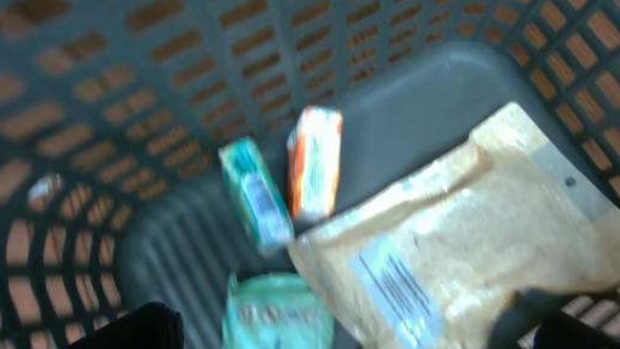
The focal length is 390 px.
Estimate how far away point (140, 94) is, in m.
0.201
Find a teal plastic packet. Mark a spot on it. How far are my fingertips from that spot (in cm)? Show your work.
Where the fingertips would meet: at (352, 327), depth ≈ 9.5 cm
Teal plastic packet: at (277, 319), depth ≈ 27.6 cm
Ahead = object depth - fingertip depth = 27.6 - 9.5 = 18.1 cm
Right of the fingertips ≈ -5.4 cm
Down from the fingertips ≈ 5.8 cm
Distance = sqrt(ahead^2 + right^2 + down^2) = sqrt(18.1^2 + (-5.4)^2 + 5.8^2) = 19.8 cm
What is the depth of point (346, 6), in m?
0.230
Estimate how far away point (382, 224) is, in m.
0.287
